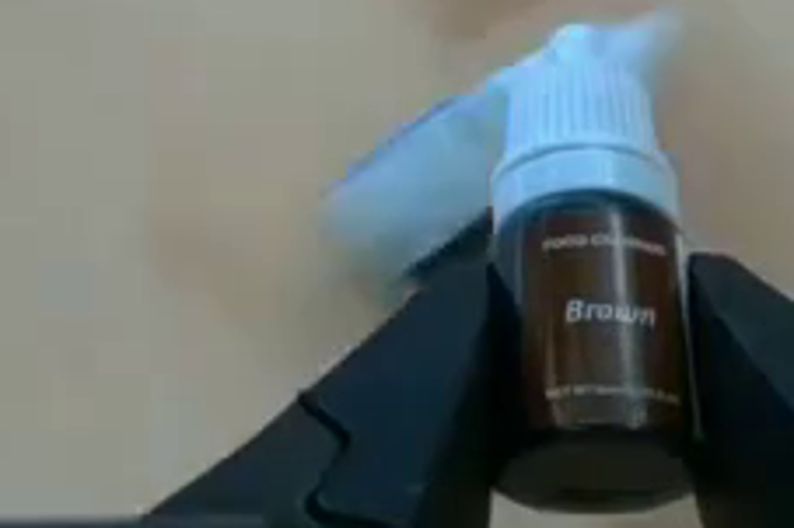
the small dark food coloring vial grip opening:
1.6 cm
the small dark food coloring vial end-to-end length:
4.7 cm
